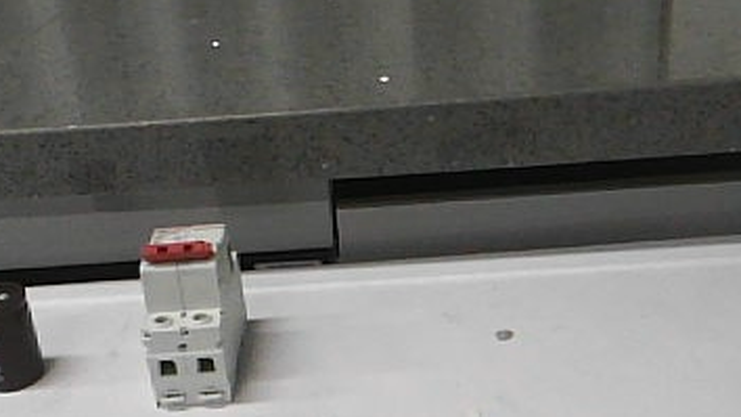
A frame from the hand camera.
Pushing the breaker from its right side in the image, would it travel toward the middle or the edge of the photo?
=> the edge
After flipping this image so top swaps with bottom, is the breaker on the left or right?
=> left
